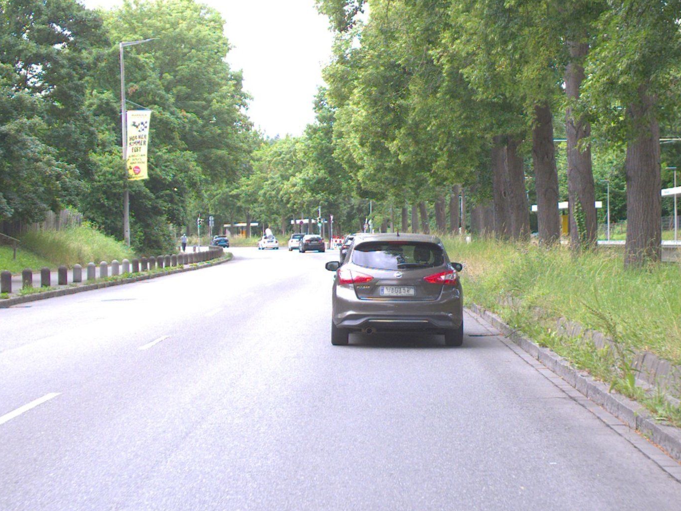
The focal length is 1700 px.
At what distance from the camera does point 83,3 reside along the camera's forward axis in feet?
211

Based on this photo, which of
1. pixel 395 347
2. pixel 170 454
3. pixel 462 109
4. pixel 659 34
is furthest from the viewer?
pixel 462 109

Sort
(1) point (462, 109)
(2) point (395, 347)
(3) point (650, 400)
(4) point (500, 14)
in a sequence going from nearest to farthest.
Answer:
1. (3) point (650, 400)
2. (2) point (395, 347)
3. (4) point (500, 14)
4. (1) point (462, 109)

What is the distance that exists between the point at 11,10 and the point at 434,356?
4752 cm

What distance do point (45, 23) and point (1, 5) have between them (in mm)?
2107

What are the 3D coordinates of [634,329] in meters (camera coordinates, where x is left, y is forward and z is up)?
(-3.04, 17.48, -0.76)

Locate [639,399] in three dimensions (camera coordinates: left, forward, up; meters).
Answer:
(-2.50, 14.15, -1.19)

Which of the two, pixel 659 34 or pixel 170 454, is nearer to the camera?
pixel 170 454

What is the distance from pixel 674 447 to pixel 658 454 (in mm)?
218

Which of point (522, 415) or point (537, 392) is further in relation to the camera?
point (537, 392)

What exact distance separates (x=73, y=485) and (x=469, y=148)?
43.0m

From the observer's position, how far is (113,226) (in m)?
78.5

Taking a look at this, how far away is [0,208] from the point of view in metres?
53.5

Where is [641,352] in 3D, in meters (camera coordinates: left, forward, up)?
(-2.63, 14.80, -0.84)

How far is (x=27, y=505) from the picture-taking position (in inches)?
370

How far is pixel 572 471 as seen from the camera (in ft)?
35.7

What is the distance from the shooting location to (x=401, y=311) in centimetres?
2158

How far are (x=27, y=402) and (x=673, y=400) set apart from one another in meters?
5.67

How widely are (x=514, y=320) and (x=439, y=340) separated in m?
2.97

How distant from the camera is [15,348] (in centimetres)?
2222

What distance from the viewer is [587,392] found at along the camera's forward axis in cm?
1627

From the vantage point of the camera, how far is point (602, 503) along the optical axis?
31.6 ft

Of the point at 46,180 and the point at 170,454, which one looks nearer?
the point at 170,454
